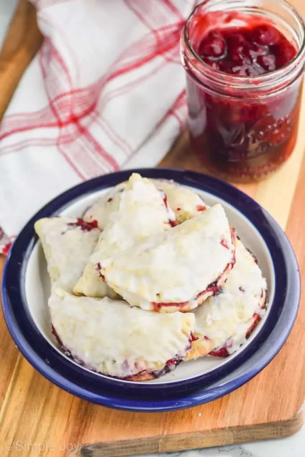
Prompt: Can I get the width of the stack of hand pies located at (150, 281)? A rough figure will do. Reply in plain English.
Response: The real-world width of the stack of hand pies located at (150, 281) is close to 0.15 metres.

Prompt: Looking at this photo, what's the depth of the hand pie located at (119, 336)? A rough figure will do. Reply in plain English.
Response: Measured from the camera, the hand pie located at (119, 336) is 0.67 metres away.

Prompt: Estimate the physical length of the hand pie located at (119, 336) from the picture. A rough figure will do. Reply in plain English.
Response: The longest side of the hand pie located at (119, 336) is approximately 0.09 metres.

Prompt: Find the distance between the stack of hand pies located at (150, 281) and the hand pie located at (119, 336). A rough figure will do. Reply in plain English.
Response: The hand pie located at (119, 336) lies at a distance from the stack of hand pies located at (150, 281) of about 0.04 metres.

